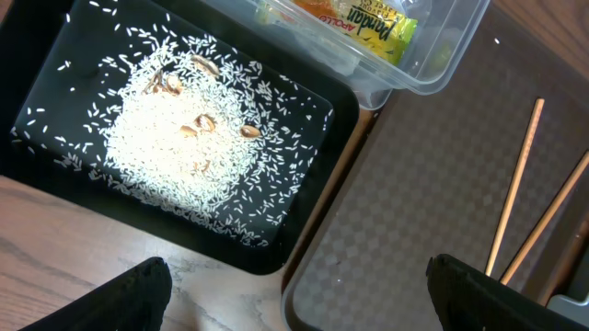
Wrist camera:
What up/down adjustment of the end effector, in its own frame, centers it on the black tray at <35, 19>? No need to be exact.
You'd move 3 inches up.
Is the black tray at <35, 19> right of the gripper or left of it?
Left, no doubt.
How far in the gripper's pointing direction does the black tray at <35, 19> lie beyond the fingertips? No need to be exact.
About 7 inches, forward only.
